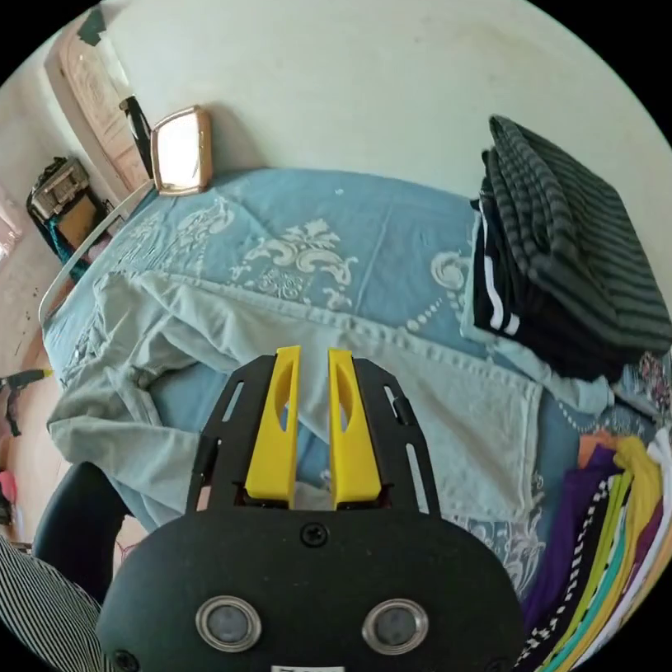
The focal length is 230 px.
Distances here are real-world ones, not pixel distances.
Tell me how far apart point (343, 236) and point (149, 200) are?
0.940 m

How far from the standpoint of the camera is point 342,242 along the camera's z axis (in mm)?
430

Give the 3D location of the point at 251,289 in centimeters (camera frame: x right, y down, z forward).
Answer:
(-14.9, -8.4, 39.3)

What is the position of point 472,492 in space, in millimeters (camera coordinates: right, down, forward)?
(166, 178, 208)

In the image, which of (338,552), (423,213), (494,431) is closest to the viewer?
(338,552)

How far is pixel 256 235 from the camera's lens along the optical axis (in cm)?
47.0

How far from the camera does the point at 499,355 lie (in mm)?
297

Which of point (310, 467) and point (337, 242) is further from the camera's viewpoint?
point (337, 242)

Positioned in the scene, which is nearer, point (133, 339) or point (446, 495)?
point (446, 495)

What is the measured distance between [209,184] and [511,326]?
3.082 ft

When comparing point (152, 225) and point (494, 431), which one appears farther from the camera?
point (152, 225)

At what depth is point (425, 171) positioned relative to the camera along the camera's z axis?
0.492 metres

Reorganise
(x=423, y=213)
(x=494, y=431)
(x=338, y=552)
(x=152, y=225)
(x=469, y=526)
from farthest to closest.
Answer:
1. (x=152, y=225)
2. (x=423, y=213)
3. (x=494, y=431)
4. (x=469, y=526)
5. (x=338, y=552)

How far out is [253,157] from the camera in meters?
0.623

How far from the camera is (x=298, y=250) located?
0.431m

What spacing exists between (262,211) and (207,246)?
6.26 inches

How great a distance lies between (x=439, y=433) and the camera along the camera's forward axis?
25.2cm

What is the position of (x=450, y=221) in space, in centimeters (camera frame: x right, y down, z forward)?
(25.1, -25.1, 44.2)

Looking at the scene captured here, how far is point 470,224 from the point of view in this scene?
1.431 ft

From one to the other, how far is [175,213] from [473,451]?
3.182 feet

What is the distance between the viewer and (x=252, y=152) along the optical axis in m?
0.610

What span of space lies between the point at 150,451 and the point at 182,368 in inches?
5.55

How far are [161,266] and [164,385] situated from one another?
34.8 centimetres
